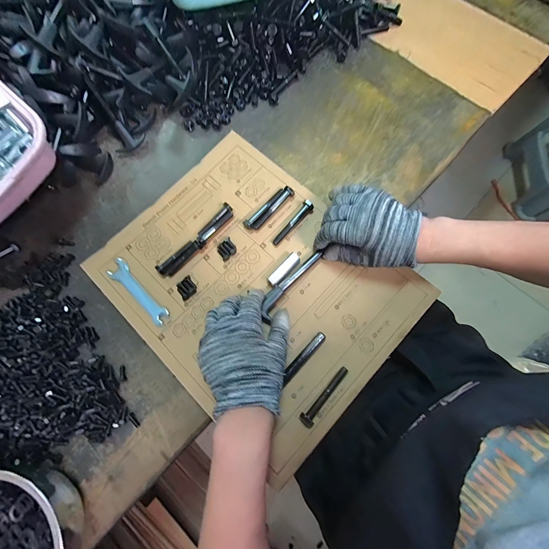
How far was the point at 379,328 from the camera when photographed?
0.327 metres

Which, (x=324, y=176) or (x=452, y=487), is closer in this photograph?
(x=452, y=487)

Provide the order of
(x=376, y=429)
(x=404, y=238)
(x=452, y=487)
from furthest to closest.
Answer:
(x=376, y=429), (x=404, y=238), (x=452, y=487)

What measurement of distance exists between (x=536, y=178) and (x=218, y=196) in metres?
1.426

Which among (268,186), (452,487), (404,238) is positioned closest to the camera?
(452,487)

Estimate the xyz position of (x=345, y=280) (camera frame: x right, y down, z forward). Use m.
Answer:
(0.092, 0.008, 0.347)

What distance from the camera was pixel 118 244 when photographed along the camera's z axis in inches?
15.12

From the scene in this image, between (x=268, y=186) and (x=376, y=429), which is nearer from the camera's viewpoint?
(x=376, y=429)

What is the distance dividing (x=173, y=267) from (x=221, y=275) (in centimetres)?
6.5

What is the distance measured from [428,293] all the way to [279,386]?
0.218 metres

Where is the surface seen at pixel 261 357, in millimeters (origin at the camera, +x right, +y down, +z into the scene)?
(-12, 80, 259)

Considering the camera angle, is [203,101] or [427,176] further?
[203,101]

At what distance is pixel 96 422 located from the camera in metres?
0.344

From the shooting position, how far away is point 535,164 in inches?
44.23

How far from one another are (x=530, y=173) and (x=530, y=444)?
56.69 inches

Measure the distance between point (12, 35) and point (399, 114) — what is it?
62.7cm

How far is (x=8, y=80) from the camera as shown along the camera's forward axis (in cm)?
41.8

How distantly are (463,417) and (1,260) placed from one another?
0.613 metres

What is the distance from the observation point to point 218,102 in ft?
1.530

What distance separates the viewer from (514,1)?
1.587 feet

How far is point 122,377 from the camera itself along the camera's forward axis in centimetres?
36.0

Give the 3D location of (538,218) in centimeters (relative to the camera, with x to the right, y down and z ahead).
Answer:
(116.7, -24.6, 118.1)

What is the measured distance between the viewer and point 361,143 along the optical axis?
0.434 metres
